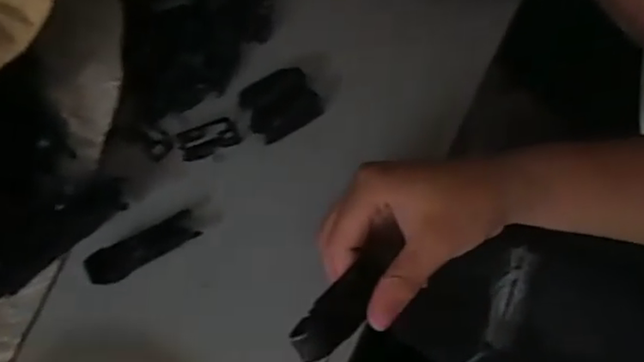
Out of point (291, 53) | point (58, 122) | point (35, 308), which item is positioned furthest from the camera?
point (291, 53)

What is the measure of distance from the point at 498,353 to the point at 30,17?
381mm

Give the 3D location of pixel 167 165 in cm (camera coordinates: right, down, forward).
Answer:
(-10.3, -1.1, 41.9)

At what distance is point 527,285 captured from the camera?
0.473m

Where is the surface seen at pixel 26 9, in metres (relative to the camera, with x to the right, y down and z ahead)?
(-0.140, -0.081, 0.299)

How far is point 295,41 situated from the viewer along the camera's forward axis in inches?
18.34

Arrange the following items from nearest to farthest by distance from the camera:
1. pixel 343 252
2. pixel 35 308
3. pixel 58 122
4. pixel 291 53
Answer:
pixel 343 252
pixel 35 308
pixel 58 122
pixel 291 53

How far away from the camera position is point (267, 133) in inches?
16.62

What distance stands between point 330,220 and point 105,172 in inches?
6.37

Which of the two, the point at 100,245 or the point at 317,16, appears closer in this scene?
the point at 100,245

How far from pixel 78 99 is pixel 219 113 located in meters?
0.092

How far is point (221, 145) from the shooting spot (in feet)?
1.402

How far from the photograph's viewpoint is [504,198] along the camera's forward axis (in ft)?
1.092

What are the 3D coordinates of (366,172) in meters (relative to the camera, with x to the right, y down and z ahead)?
(0.024, -0.004, 0.337)

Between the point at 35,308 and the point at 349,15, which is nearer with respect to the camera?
the point at 35,308

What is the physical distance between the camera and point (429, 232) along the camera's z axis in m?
0.324

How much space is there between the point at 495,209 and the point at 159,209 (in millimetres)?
203

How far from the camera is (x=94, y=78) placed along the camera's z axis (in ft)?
1.336

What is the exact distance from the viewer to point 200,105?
44.3cm

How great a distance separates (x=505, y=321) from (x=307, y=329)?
21.9 centimetres

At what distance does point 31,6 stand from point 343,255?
0.196 metres

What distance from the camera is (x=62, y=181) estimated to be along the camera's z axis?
0.392 meters
